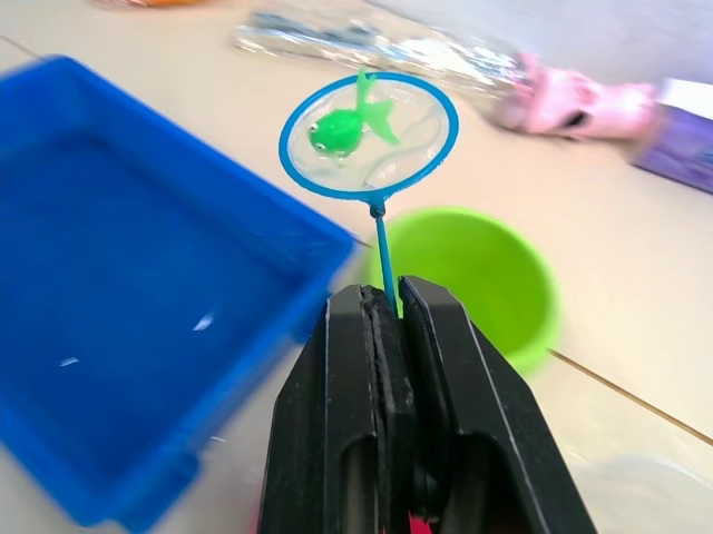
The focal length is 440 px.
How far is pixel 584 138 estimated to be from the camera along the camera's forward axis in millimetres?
474

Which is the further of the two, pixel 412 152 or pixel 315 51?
pixel 315 51

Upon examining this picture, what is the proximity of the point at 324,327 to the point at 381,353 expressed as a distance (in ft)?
0.034

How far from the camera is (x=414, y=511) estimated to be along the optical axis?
0.061 m

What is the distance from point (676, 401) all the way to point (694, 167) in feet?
0.895

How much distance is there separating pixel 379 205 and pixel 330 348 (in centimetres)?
11.5

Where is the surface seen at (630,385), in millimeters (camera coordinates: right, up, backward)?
(198, -88, -312)

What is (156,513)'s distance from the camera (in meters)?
0.215

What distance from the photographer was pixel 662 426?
0.296 m

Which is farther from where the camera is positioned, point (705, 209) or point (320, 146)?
point (705, 209)

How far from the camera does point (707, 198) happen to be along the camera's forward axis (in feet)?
1.422

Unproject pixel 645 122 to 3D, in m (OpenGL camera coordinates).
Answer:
(0.318, 0.156, -0.474)

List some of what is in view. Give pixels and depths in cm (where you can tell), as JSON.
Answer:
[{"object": "net", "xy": [367, 136]}, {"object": "green fish", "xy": [341, 127], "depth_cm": 18.2}]

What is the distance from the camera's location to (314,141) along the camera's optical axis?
0.601ft

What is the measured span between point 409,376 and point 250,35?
55.5 cm

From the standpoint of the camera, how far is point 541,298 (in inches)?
10.43

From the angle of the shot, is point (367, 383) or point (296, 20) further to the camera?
point (296, 20)

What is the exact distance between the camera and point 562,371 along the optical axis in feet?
1.032
